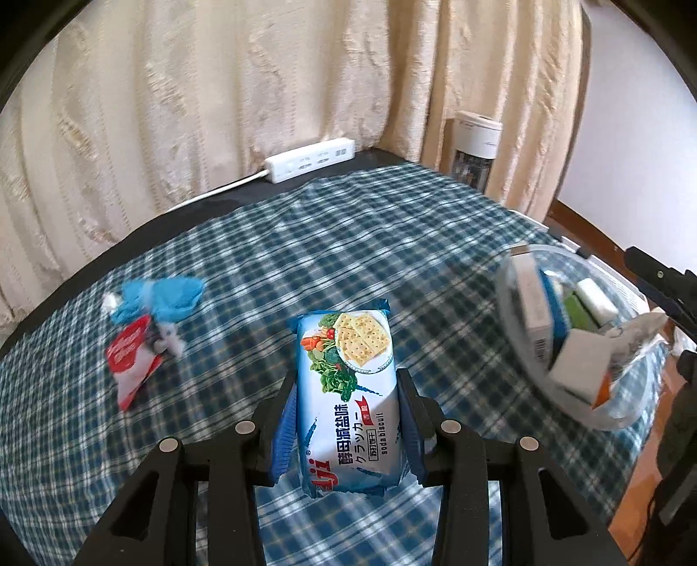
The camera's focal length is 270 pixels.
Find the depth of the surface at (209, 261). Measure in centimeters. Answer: 28.8 centimeters
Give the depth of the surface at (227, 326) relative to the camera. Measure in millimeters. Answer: 227 millimeters
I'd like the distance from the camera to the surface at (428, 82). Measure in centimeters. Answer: 38.4 centimeters
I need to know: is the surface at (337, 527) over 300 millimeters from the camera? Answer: nope
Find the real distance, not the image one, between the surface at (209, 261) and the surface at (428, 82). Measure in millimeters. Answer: 522 millimeters
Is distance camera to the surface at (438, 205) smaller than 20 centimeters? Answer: nope
